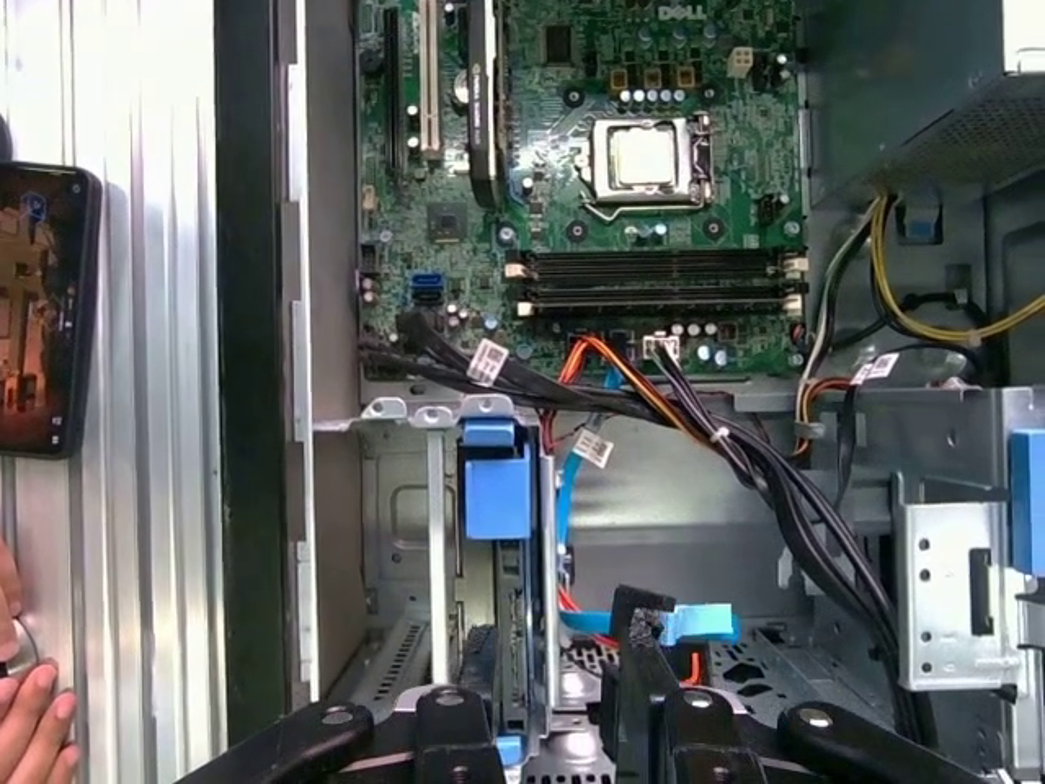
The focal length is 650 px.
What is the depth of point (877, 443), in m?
0.28
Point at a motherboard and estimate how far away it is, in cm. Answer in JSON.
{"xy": [582, 170], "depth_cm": 35.3}
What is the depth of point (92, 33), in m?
0.38
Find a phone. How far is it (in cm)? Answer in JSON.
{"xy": [49, 203], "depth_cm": 36.1}
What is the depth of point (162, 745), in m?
0.37
